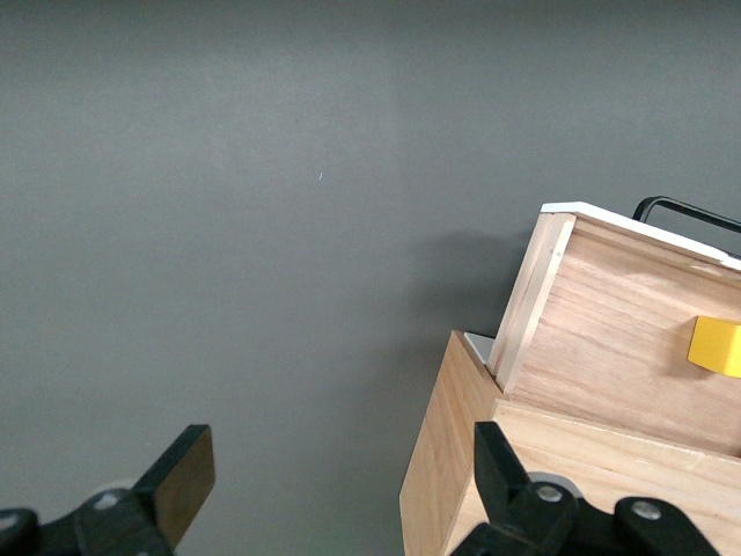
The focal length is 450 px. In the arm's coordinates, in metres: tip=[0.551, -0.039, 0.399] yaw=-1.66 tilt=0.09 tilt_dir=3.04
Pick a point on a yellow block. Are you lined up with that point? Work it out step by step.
Yellow block: at (716, 338)
Spot straight below the gripper: (366, 275)
Offset right in the image ≈ 0.349 m
Offset up in the image ≈ -0.049 m
Image right, in the arm's axes = (cos(yaw), sin(yaw)) = (cos(-1.66), sin(-1.66)) = (-0.089, -0.996)
Image up, in the arm's axes = (-sin(yaw), cos(yaw)) = (0.996, -0.089)
Move = offset right * image right + offset up * image up = 0.349 * (-0.089, -0.996) + (-0.049) * (0.996, -0.089) = (-0.080, -0.343) m
Goal = tip + move = (0.551, -0.039) + (-0.080, -0.343) = (0.471, -0.382) m
Distance to move = sqrt((-0.080)^2 + (-0.343)^2) = 0.352 m
Lined up (within 0.02 m)? 0.352 >= 0.02, so no
